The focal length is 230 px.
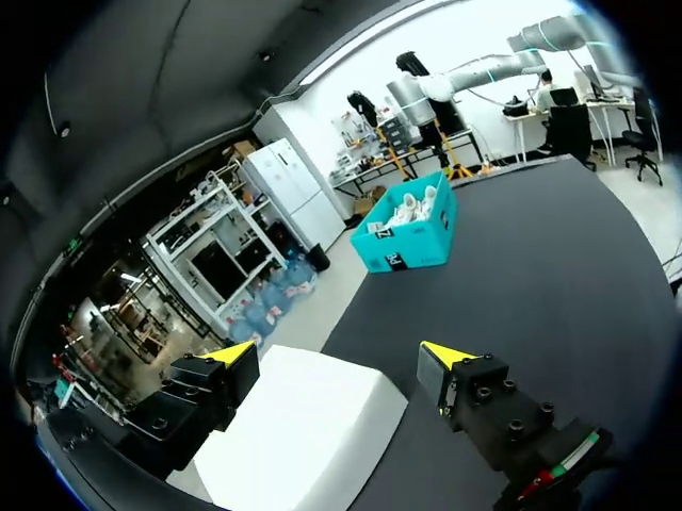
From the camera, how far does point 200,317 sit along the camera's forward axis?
2206 millimetres

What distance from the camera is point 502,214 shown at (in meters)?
0.602

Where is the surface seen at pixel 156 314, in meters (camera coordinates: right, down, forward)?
(-4.158, 1.216, 3.770)

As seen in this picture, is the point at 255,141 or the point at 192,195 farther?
the point at 255,141

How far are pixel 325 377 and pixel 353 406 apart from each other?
0.083 meters

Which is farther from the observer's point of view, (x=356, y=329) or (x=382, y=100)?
(x=382, y=100)

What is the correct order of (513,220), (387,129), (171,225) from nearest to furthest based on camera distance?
1. (513,220)
2. (171,225)
3. (387,129)

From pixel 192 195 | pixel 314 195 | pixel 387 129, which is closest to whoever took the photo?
pixel 192 195

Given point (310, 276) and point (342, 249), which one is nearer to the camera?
point (310, 276)

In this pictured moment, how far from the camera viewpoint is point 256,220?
301.9 cm

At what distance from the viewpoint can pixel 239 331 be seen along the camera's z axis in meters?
2.205

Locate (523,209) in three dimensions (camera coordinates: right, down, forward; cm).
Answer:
(61.5, -17.3, 54.7)

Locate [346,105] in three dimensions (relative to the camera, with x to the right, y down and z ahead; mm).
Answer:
(130, -2513, 3014)

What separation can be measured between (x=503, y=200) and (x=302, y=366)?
0.847m

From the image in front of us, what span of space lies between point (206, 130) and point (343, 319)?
354.0 centimetres

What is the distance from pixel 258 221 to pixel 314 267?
3.456 feet

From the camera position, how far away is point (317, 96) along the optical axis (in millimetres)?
3104

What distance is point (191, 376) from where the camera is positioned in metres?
0.062

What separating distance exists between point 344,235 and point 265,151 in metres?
1.842

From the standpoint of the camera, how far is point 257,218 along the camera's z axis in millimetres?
3031

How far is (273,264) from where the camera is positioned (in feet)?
9.910

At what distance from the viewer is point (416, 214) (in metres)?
0.732

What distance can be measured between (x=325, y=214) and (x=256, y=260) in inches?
55.36
